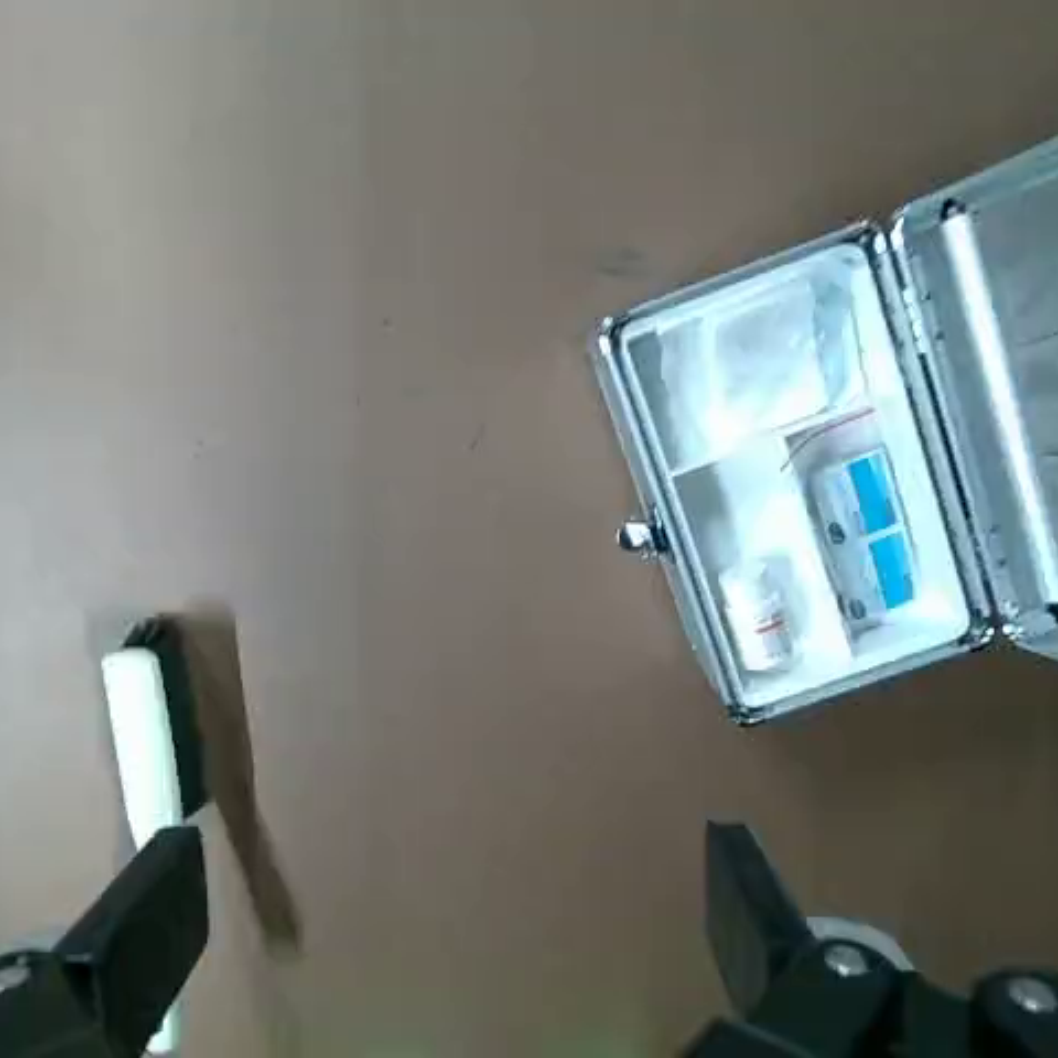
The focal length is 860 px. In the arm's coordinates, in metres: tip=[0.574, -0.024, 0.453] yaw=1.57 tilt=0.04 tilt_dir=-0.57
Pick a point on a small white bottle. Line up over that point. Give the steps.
Small white bottle: at (754, 607)
Where the gripper would land: (513, 514)
Gap right in the image ≈ 0.143 m
Gap up in the image ≈ -0.043 m
Image right, in the arm's axes = (cos(yaw), sin(yaw)) = (cos(1.57), sin(1.57)) = (0.001, 1.000)
Image up, in the arm's axes = (-sin(yaw), cos(yaw)) = (-1.000, 0.001)
Move = gap right × image right + gap up × image up = 0.143 × (0.001, 1.000) + (-0.043) × (-1.000, 0.001) = (0.043, 0.143) m
Goal = tip + move = (0.574, -0.024) + (0.043, 0.143) = (0.617, 0.119) m
Distance to move = √(0.043² + 0.143²) = 0.149 m
Lined up to begin with (within 0.02 m)? 0.149 ≥ 0.02, so no
